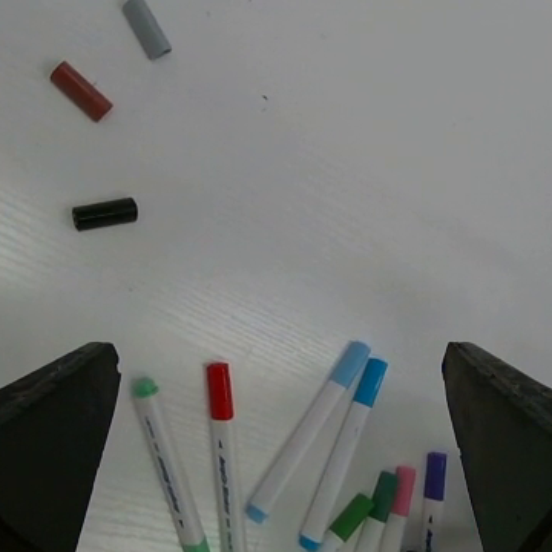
### In a straight line, how far is the red cap at (218, 371) from the fingertips? Answer in a sentence.
Right now, the red cap at (218, 371) is 183 millimetres from the gripper tips.

